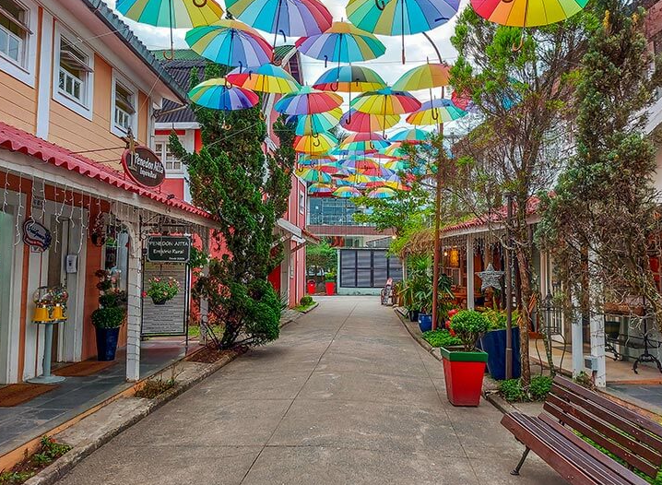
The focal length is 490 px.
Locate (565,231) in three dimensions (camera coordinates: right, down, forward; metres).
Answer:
(2.48, -0.11, 5.17)

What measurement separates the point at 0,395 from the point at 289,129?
7.89 m

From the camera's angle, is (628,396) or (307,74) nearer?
(628,396)

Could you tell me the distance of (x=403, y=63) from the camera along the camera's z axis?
7.39 meters

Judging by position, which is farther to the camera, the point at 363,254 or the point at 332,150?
the point at 363,254

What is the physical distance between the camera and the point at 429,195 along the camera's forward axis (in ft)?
45.9

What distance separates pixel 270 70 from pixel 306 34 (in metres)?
1.98

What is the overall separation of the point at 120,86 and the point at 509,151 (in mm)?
7265

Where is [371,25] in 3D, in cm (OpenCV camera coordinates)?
(59, -319, 717)

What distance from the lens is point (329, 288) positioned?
35.5 metres

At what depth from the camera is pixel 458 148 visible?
27.9 feet

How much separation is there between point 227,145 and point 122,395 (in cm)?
554

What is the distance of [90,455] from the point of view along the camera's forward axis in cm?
480

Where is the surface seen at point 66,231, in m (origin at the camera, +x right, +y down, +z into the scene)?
(-4.63, -0.19, 8.57)

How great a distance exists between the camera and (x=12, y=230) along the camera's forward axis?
6952 mm

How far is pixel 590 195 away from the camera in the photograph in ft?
15.8

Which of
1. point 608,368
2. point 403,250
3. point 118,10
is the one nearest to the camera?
point 118,10

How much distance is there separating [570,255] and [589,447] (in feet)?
6.87

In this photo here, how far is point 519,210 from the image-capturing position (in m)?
7.06

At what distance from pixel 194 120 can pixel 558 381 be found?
12677mm

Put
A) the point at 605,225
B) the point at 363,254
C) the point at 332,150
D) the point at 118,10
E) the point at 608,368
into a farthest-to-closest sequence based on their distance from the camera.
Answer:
the point at 363,254
the point at 332,150
the point at 608,368
the point at 118,10
the point at 605,225

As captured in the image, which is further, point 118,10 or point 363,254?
point 363,254

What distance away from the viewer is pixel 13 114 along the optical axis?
636cm
